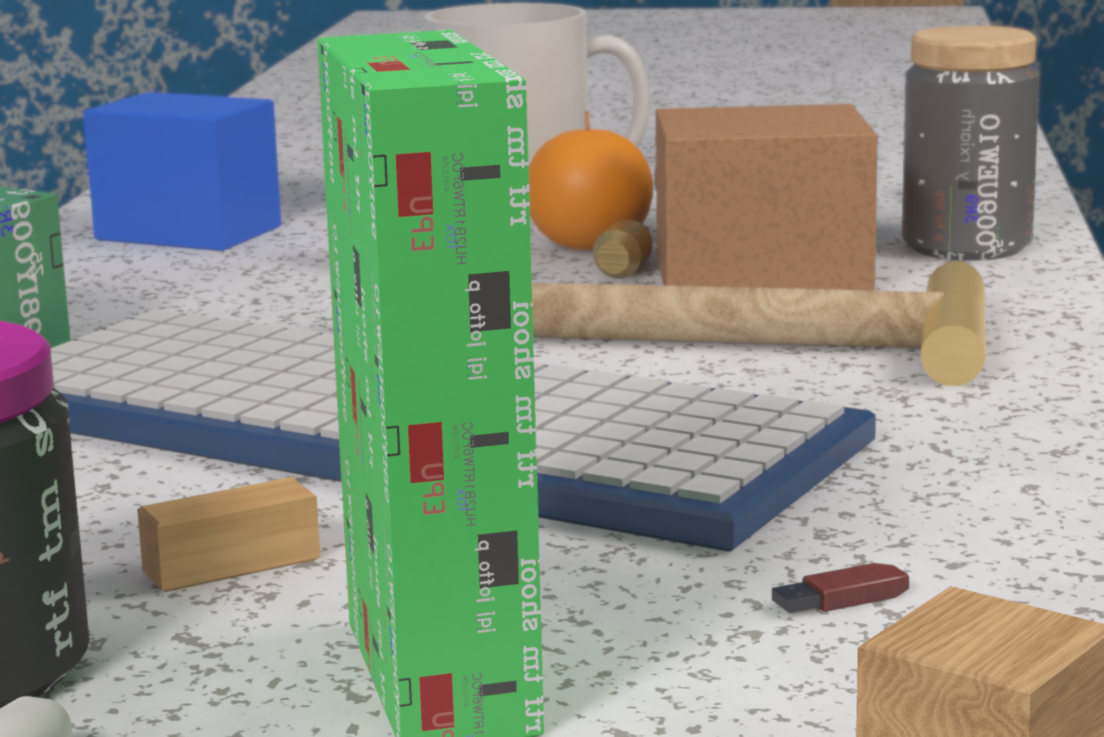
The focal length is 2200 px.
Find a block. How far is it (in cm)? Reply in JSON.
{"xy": [183, 170], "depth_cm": 118.3}
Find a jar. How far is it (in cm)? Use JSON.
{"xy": [970, 142], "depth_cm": 110.6}
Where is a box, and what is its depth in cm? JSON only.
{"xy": [767, 197], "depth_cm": 105.2}
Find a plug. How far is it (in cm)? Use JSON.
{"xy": [623, 248], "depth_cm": 109.9}
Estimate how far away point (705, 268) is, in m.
1.062
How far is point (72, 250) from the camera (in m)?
1.199
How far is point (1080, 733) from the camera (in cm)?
56.2
